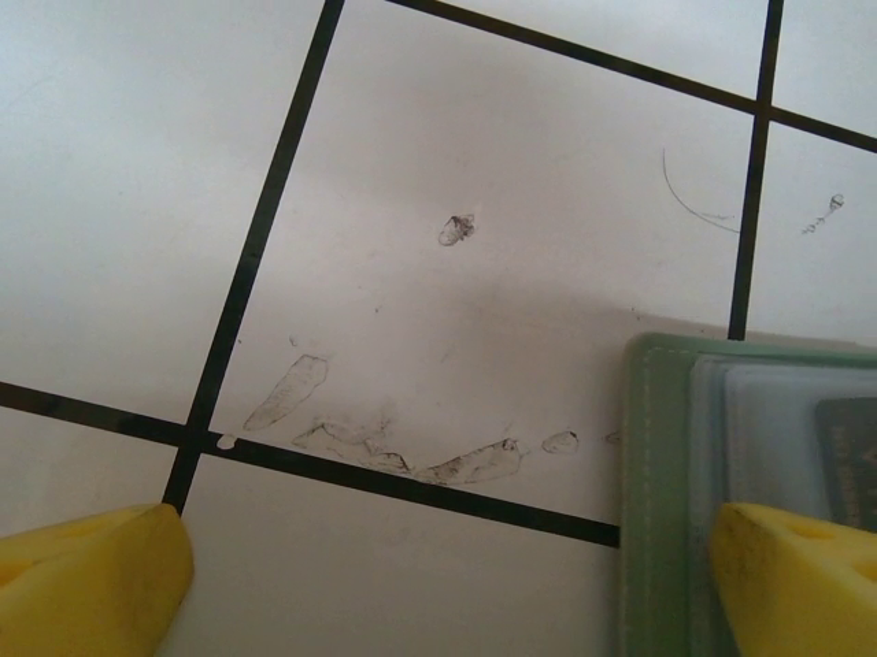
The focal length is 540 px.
Is the black credit card near (844,420) sitting left or right of the fingertips?
A. left
B. right
Answer:
B
How far does the hand need to go straight ahead to be even with the black credit card near (844,420)?
A. 4 centimetres
B. 2 centimetres
C. 1 centimetre
Answer:
B
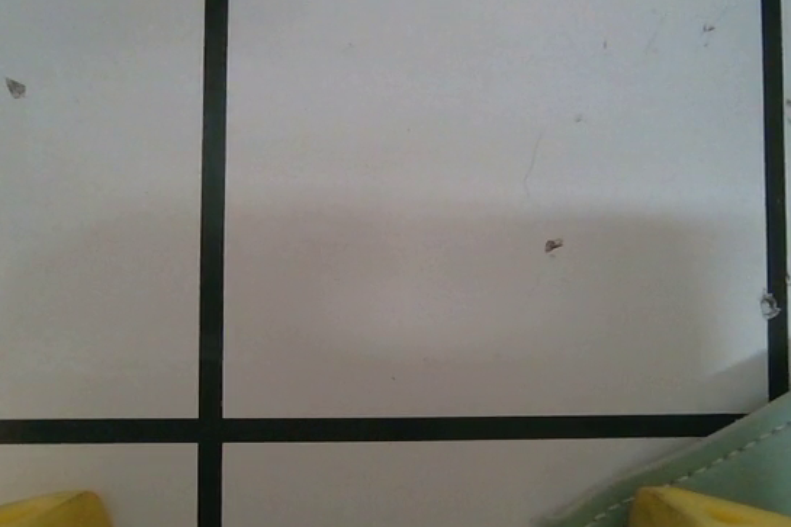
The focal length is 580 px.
Is the green cover near (761,462) sitting left or right of the fingertips?
A. left
B. right
Answer:
B
